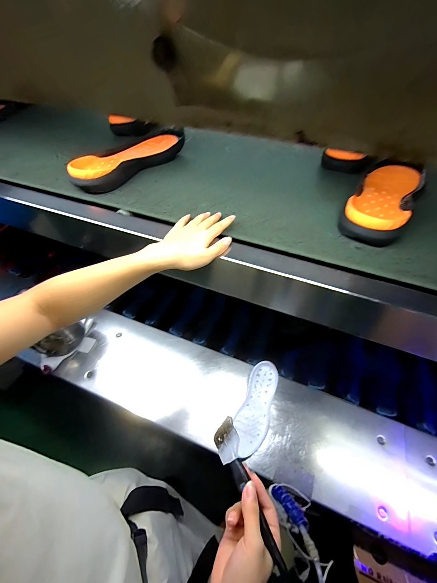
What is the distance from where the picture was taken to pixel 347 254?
1.294ft

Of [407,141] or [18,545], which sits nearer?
[407,141]

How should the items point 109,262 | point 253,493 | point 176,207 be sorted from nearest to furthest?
point 253,493
point 109,262
point 176,207

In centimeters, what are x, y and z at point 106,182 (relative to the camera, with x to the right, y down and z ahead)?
(-22.8, -22.1, 49.1)

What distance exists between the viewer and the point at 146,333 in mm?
781

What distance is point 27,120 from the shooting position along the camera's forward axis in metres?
0.62

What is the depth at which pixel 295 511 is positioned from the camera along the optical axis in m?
0.42

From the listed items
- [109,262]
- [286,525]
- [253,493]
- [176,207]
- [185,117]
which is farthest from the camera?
[286,525]

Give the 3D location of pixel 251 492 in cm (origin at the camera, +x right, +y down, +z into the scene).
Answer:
(4.0, 24.4, 29.2)

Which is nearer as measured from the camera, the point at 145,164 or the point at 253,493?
the point at 253,493

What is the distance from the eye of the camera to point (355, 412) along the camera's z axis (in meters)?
0.62

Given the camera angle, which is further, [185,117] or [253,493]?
[253,493]

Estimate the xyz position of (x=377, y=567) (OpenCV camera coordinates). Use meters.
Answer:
(0.358, 0.621, 0.541)

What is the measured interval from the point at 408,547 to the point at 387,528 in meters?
0.04

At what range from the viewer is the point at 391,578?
0.53 m

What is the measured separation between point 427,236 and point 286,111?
435 mm

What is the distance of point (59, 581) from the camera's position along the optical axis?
0.16 metres

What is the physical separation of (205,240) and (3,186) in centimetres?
48.3

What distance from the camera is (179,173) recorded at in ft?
1.82

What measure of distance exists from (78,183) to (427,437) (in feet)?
3.26

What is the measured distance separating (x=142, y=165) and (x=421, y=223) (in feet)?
1.89

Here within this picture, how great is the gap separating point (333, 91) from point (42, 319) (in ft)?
1.23

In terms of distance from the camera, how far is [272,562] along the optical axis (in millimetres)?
267
